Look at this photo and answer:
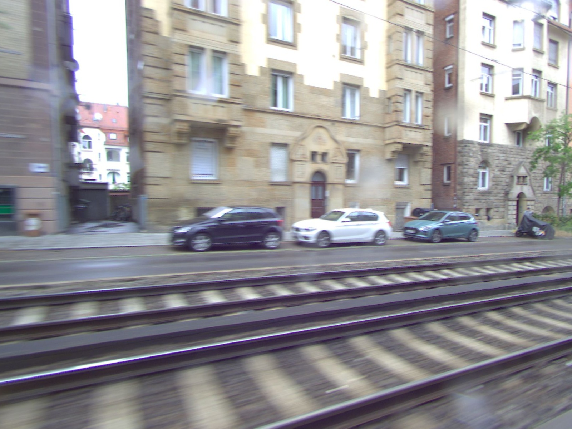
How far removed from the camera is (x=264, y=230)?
1224 centimetres

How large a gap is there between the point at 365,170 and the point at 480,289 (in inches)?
545

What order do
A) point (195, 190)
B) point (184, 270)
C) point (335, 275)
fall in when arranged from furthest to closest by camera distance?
point (195, 190) > point (335, 275) > point (184, 270)

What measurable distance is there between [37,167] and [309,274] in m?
11.4

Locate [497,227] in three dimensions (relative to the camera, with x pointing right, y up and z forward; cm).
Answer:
(1579, -93, 2552)

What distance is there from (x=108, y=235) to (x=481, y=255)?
12.3m

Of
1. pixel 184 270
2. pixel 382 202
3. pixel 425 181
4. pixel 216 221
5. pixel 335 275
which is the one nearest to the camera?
pixel 184 270

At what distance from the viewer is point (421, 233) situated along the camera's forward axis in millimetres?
15906

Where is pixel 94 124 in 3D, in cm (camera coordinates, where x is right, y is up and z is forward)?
(-2981, 1344, 5633)

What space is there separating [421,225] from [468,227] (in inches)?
115

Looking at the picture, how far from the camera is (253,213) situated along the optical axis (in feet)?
39.7

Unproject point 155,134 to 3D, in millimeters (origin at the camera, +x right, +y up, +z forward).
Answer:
(-5368, 3180, 14786)

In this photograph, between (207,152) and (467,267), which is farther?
(207,152)

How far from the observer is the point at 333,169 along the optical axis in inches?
738

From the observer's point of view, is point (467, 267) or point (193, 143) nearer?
point (467, 267)

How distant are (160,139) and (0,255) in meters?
7.92

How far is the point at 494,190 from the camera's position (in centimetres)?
2514

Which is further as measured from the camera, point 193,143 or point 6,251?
point 193,143

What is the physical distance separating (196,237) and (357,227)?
6.26 metres

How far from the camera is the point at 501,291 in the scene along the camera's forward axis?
5969 millimetres

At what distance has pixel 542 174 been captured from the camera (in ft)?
77.4

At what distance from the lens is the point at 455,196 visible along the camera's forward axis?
2386 centimetres

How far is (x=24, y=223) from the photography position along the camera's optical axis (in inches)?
501
